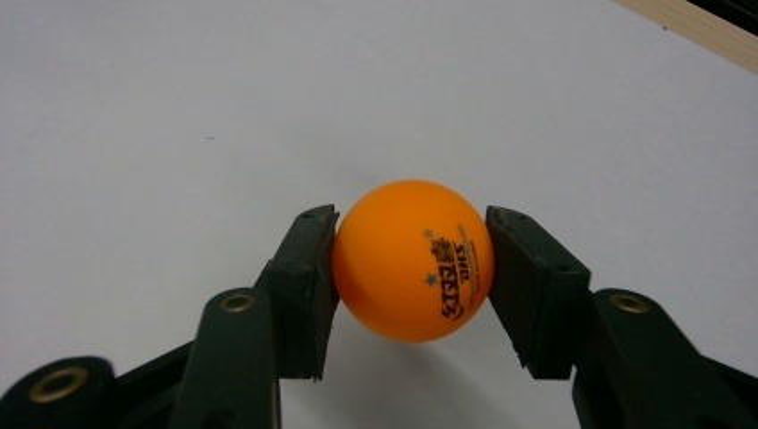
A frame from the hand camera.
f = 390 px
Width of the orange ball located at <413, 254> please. 34 mm.
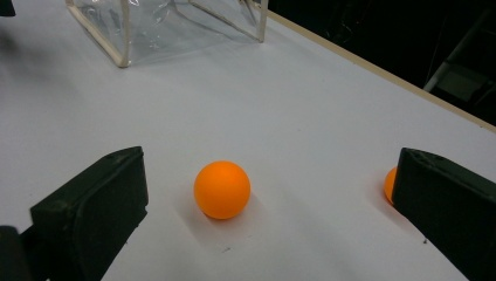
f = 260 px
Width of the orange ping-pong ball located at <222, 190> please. 37 mm.
